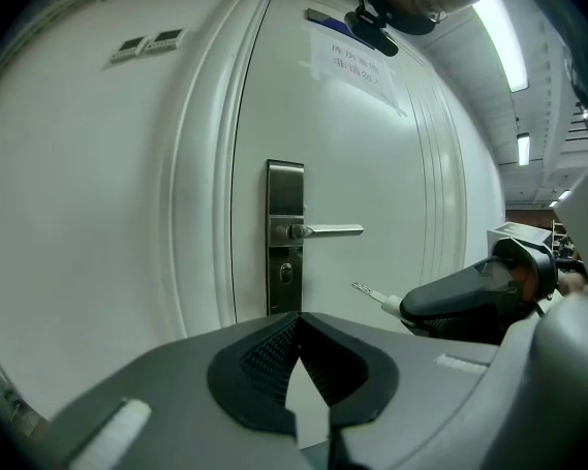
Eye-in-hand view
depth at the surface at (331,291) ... 33.7 centimeters.
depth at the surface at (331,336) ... 7.2 centimeters.
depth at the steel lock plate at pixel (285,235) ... 29.3 centimeters.
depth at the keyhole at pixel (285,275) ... 29.6 centimeters.
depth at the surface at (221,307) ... 25.8 centimeters.
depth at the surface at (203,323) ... 24.3 centimeters.
